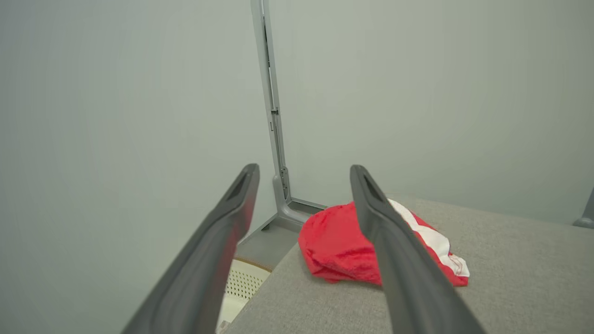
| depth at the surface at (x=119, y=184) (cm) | 47.9 |
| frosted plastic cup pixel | no frosted plastic cup in view |
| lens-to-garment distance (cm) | 31.5 |
